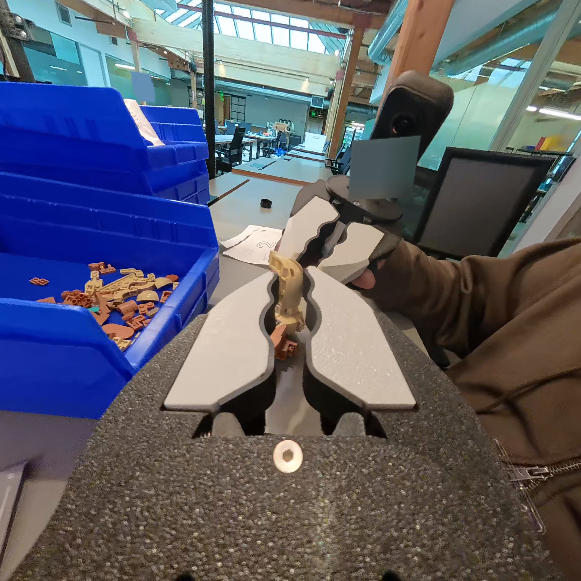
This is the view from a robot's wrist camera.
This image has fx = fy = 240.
Question: Would you say the tan brick assembly seen at [287, 292] lies more than 0.07 metres from where the camera is?
A) No B) Yes
Answer: B

Question: Which has the lower depth value, the surface at [550, 247] or the surface at [9, 527]?
A) the surface at [550, 247] B) the surface at [9, 527]
Answer: B

Question: Please tell me the depth of the blue bin seen at [175, 317] as seen from the camera.
A) 0.21 metres B) 0.11 metres
Answer: A

Question: quick q: the surface at [37, 129] farther from cam than the surface at [520, 293]?
A) Yes B) No
Answer: B

Question: Find the distance between the surface at [280, 348] and the camera.
A) 0.27 metres B) 0.58 metres C) 2.69 metres D) 1.25 metres
Answer: A

